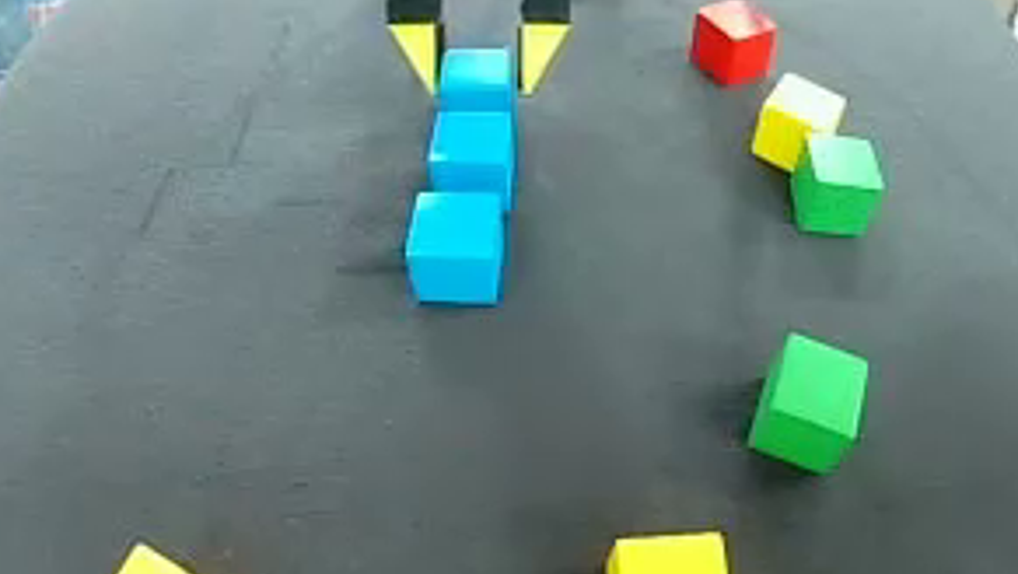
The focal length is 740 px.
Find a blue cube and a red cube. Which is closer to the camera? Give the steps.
Blue cube: pixel (456, 236), depth: about 25.2 cm
Red cube: pixel (736, 36), depth: about 30.6 cm
Compare the depths: 25.2 < 30.6
Closer to the camera: blue cube
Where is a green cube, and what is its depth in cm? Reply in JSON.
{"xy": [813, 393], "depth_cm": 21.9}
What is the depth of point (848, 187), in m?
0.261
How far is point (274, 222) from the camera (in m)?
0.298
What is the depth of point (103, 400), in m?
0.259
